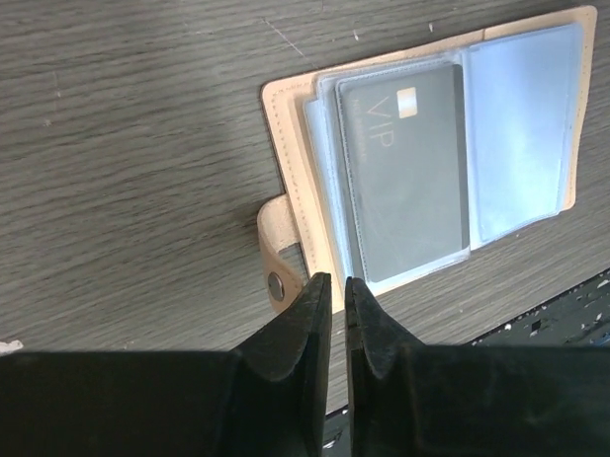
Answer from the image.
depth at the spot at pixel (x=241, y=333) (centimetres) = 19
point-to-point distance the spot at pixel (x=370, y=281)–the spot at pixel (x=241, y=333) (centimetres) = 6
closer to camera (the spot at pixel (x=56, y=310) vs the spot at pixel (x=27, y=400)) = spot at pixel (x=27, y=400)
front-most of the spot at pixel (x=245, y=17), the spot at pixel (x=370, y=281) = spot at pixel (x=245, y=17)
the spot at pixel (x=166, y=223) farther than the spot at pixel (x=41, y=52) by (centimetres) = 3
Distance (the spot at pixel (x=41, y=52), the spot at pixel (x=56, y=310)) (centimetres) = 8
